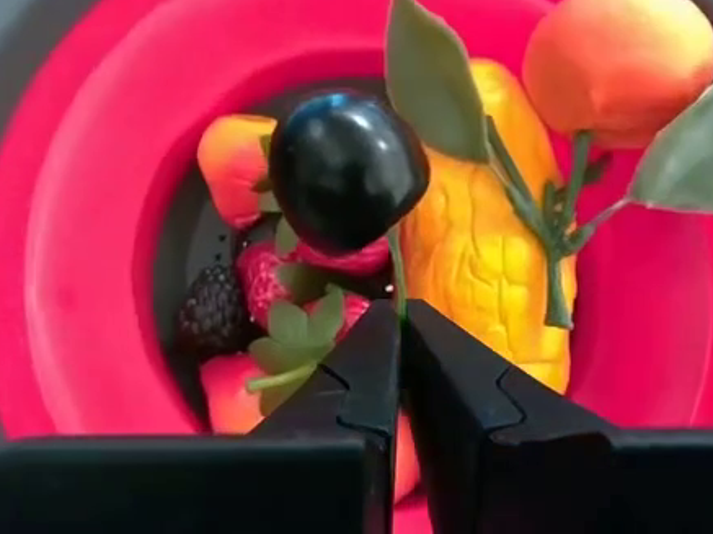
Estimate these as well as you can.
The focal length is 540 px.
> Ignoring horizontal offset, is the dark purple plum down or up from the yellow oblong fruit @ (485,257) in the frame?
up
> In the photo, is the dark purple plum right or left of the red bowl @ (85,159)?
right
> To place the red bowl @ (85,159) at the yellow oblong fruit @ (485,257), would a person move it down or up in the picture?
down
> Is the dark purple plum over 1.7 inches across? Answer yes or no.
no
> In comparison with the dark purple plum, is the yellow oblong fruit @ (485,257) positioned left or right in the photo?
right
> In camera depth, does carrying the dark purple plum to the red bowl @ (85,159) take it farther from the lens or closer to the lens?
farther
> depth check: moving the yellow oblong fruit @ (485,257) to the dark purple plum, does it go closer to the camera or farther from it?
closer
